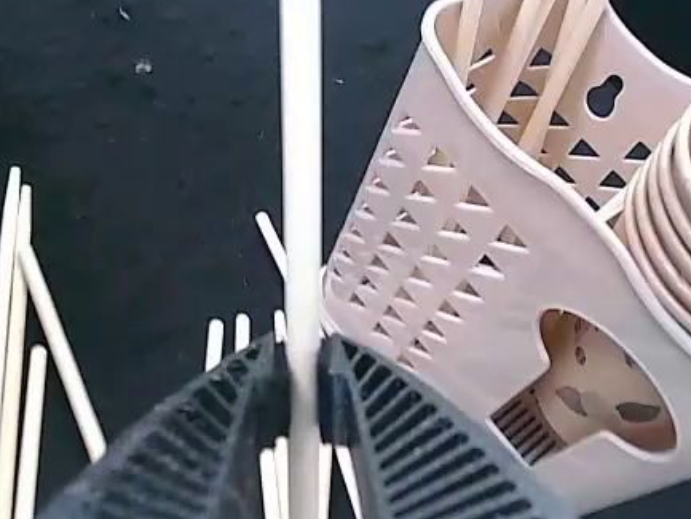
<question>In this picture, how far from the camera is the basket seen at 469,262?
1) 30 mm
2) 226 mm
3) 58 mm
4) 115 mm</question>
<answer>2</answer>
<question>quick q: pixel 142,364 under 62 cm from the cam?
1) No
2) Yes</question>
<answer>2</answer>
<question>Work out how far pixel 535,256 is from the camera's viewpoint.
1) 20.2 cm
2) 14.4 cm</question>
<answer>1</answer>
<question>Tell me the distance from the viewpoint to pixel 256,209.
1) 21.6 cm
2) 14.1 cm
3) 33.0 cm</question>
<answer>3</answer>
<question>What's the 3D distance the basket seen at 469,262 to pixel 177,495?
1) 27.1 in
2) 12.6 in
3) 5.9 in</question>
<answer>3</answer>
